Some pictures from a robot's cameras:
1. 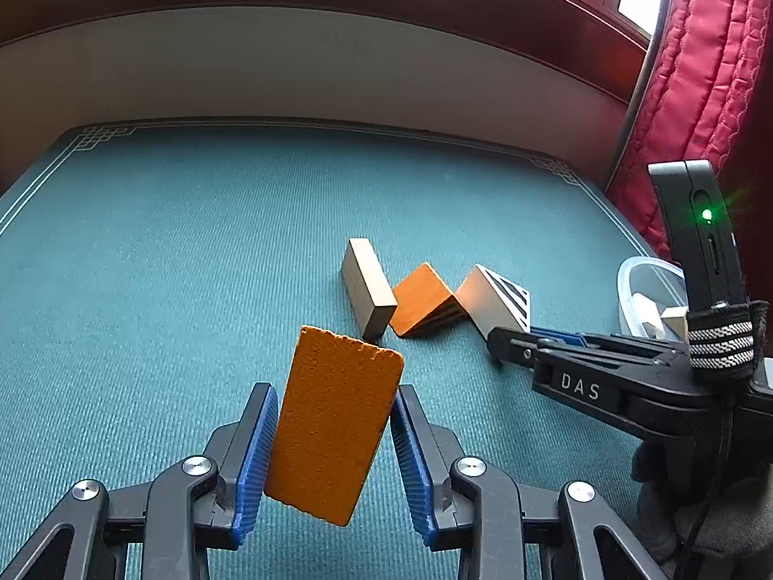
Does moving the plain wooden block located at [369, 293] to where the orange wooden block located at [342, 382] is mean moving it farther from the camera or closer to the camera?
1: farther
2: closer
2
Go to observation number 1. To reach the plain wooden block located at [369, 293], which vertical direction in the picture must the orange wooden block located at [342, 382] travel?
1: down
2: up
2
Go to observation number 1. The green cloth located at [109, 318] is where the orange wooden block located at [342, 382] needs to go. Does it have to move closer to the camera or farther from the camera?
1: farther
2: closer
1
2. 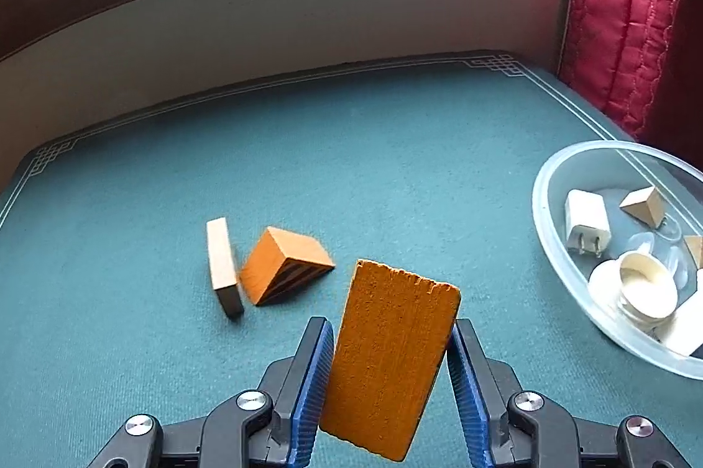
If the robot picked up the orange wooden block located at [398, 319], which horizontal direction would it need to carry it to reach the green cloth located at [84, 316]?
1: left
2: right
1
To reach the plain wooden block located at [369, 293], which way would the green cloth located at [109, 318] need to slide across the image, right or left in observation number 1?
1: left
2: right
2
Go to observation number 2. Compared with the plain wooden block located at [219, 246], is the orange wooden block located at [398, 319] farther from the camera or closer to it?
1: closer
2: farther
1
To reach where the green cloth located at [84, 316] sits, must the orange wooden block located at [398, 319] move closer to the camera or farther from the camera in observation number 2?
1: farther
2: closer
1
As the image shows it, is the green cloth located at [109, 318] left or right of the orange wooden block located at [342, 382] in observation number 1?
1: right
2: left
2
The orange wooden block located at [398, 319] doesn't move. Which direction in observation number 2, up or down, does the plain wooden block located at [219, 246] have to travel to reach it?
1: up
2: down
2
